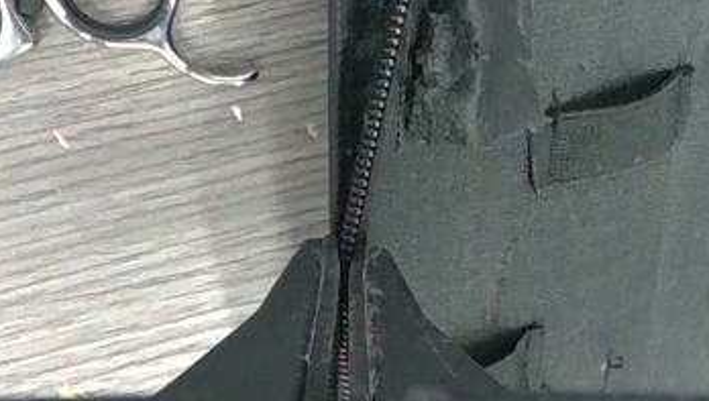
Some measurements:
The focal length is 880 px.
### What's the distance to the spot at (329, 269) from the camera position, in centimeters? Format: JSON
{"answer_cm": 13.4}

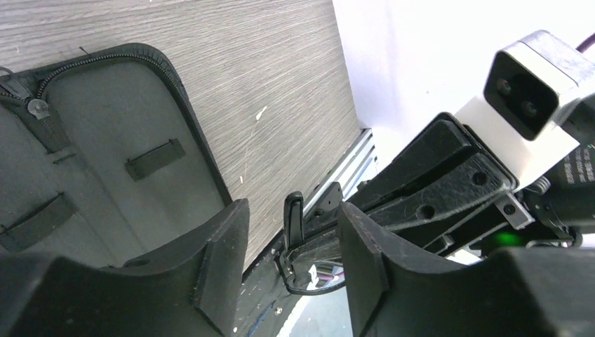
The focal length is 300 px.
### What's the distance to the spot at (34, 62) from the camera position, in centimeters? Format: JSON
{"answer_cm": 19.6}

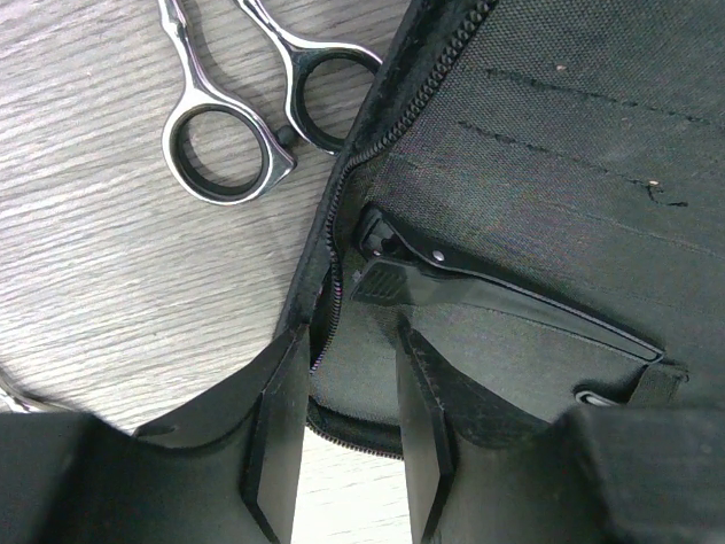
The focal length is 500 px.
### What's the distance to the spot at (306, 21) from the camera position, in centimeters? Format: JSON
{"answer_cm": 10.4}

